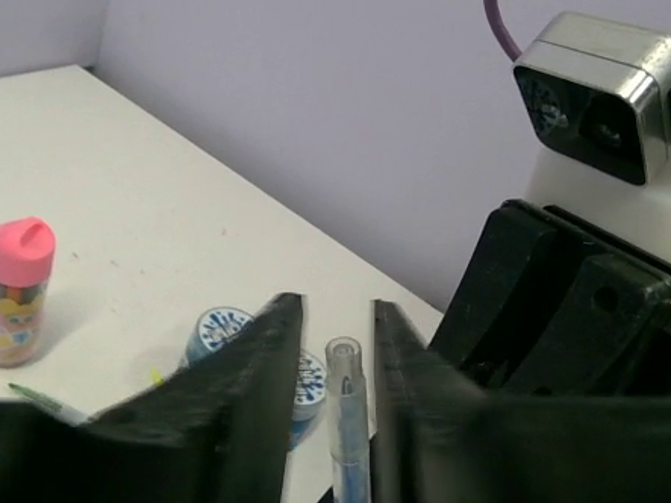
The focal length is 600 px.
the surface at (106, 250) rearward offset from the surface at (81, 370): 11.8 cm
the surface at (70, 179) range from camera: 68.3 cm
distance from the surface at (81, 370) to the surface at (70, 179): 26.9 cm
further back: the surface at (314, 481) or the surface at (131, 279): The surface at (131, 279)
